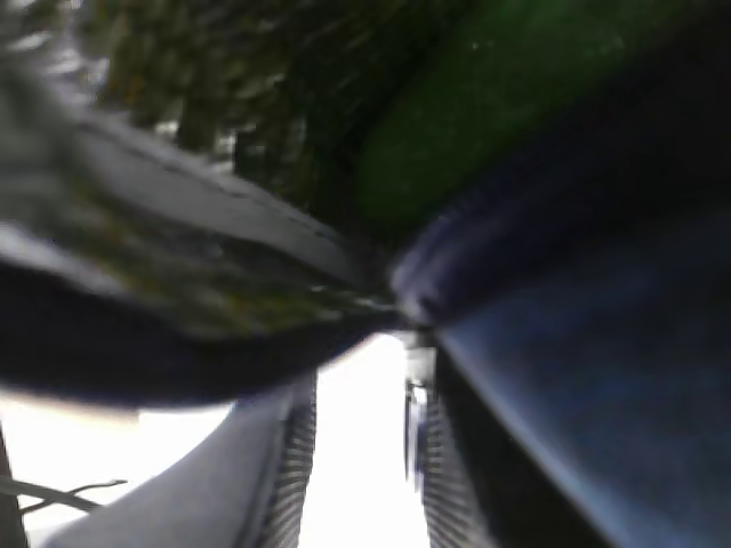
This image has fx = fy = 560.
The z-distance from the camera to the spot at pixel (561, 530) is 57mm.
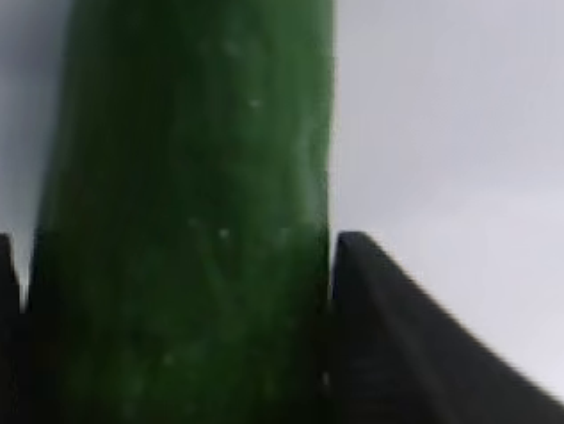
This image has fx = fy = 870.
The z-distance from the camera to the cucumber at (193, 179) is 99mm.
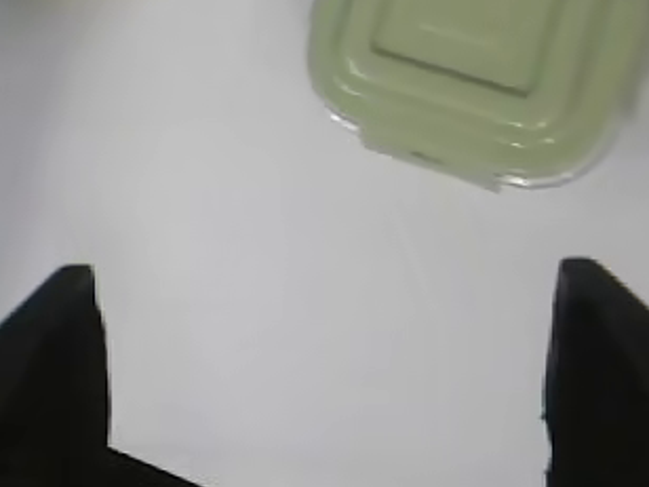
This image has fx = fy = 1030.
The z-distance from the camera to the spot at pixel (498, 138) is 325mm.
